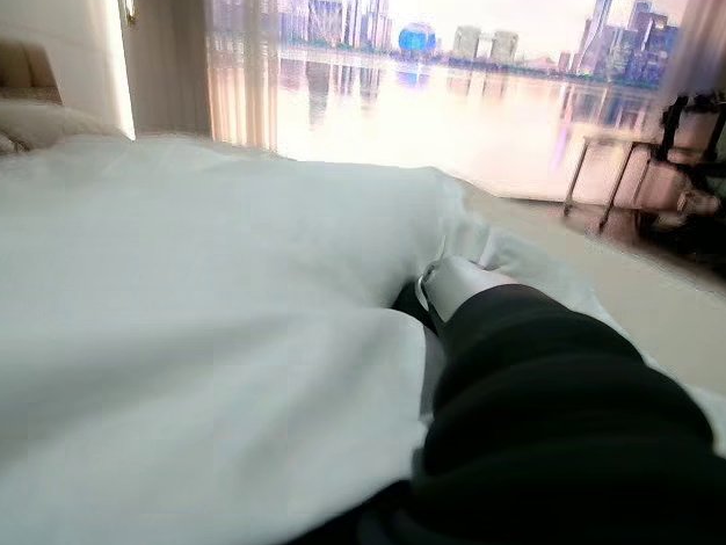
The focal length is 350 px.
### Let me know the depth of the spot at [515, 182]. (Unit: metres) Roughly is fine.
3.5 m.

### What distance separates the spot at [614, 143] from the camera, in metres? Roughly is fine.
3.2 m.

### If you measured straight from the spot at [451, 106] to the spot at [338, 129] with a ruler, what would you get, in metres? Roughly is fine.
1.0 m.

